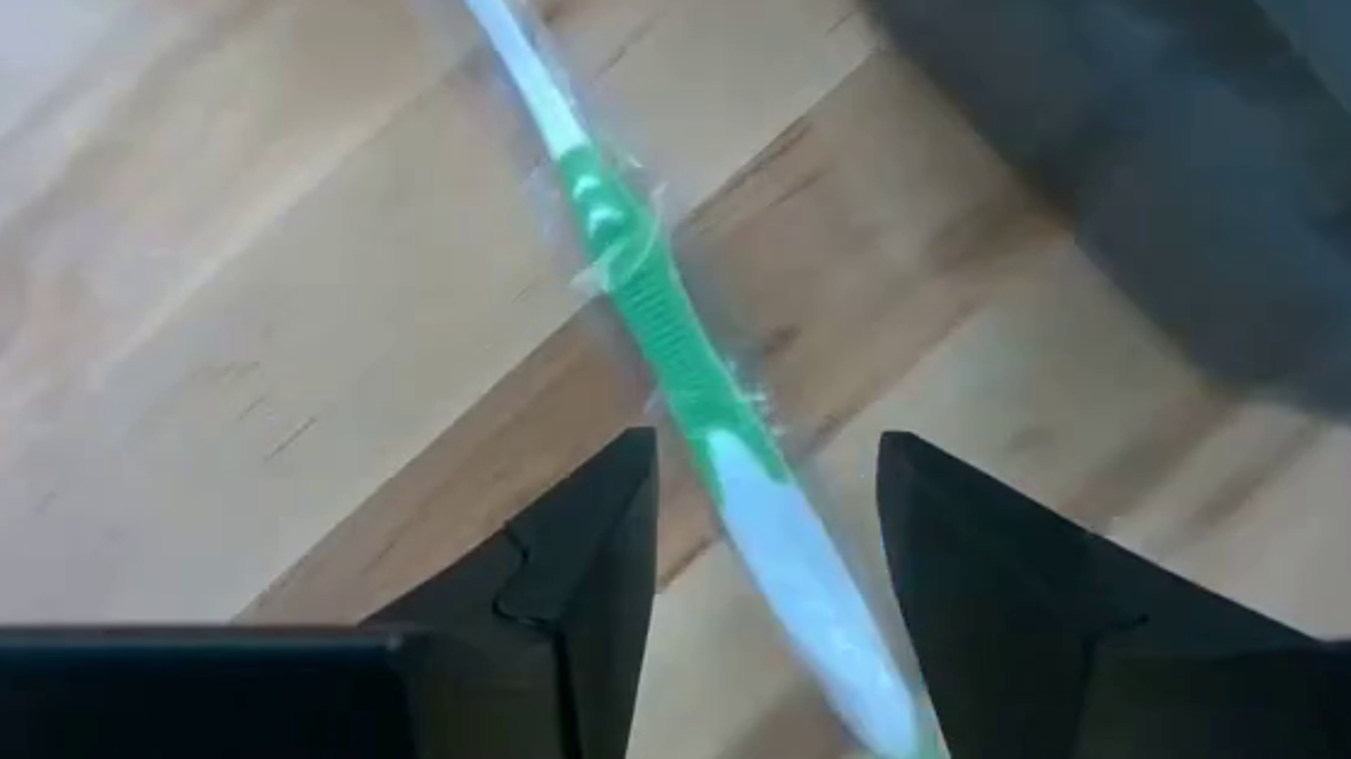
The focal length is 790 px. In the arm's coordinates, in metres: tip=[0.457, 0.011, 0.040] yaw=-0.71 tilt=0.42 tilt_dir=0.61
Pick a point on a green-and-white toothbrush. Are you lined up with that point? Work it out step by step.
Green-and-white toothbrush: pixel (668, 357)
Where the gripper would land: (738, 460)
Gap right in the picture ≈ -0.011 m
Gap up in the picture ≈ 0.018 m
Picture right, in the arm's axes = (cos(yaw), sin(yaw)) = (cos(-0.71), sin(-0.71)) = (0.758, -0.652)
Picture up, in the arm's axes = (-sin(yaw), cos(yaw)) = (0.652, 0.758)
Move = gap right · picture right + gap up · picture up = -0.011 · (0.758, -0.652) + 0.018 · (0.652, 0.758) = (0.003, 0.021) m
Target = tip + move = (0.457, 0.011) + (0.003, 0.021) = (0.460, 0.032) m
Length of the move = √(0.003² + 0.021²) = 0.021 m
Lined up (within 0.02 m)? 0.021 ≥ 0.02, so no
